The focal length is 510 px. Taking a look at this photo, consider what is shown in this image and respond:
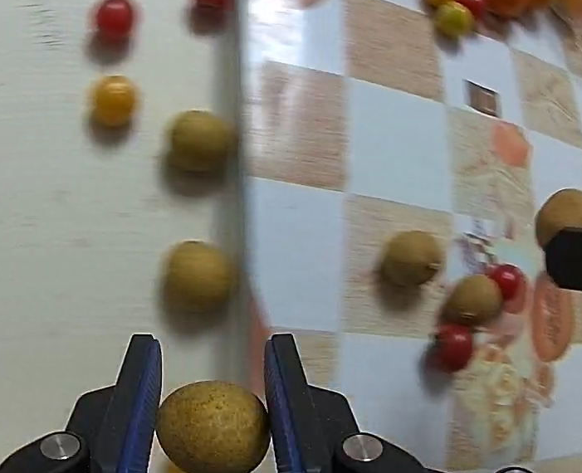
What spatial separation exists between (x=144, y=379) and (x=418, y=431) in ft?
0.56

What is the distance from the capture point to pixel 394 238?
23.1 centimetres

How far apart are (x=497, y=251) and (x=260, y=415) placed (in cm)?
19.9

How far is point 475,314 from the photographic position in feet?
0.75

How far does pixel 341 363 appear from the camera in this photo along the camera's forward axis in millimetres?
223

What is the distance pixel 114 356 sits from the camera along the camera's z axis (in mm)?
190

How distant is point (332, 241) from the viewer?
0.24 m

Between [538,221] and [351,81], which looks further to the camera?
[351,81]

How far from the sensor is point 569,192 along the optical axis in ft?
0.51

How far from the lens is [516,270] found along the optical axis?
0.818ft

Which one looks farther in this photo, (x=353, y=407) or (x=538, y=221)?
(x=353, y=407)

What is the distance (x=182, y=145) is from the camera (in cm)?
20.1

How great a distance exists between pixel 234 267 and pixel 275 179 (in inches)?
2.20

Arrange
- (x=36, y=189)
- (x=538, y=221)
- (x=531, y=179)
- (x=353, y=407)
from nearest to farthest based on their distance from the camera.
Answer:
(x=538, y=221) → (x=36, y=189) → (x=353, y=407) → (x=531, y=179)

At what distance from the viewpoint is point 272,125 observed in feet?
0.79

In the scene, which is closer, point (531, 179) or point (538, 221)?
point (538, 221)

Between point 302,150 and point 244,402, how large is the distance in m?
0.15

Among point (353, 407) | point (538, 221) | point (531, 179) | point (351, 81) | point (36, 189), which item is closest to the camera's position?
point (538, 221)

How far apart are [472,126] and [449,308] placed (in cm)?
11.2

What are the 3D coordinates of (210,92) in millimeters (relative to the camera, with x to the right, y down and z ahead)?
(-37, -68, 232)

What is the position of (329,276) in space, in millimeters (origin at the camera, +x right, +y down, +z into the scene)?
(17, 18, 231)

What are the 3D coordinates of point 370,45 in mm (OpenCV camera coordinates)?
(48, -107, 274)
